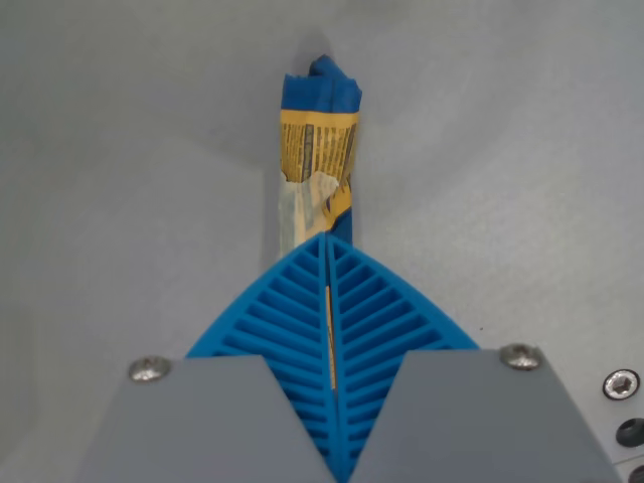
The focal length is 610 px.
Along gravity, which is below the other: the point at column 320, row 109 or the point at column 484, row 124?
The point at column 484, row 124

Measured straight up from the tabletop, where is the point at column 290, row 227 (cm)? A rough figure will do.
3 centimetres

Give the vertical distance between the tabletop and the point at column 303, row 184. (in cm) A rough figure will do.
4 centimetres

